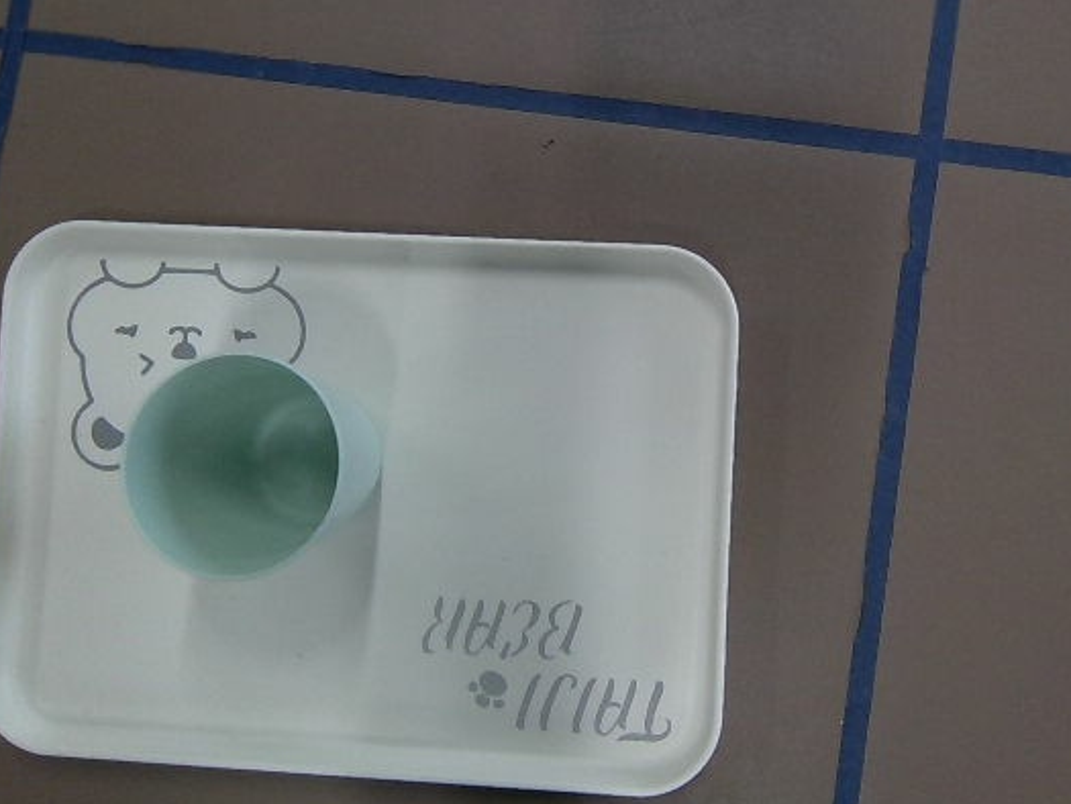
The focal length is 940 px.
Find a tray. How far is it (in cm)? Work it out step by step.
Pixel: (562, 451)
Endpoints: (344, 775), (376, 235)
Size in pixels = √((376 − 344)² + (775 − 235)²) = 541 px
True size ≈ 22.4 cm
Depth = focal length × true size ÷ size in pixels = 940 × 22.4 ÷ 541 = 38.9 cm
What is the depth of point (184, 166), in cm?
40.8
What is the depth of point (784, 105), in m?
0.400
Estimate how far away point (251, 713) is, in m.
0.394
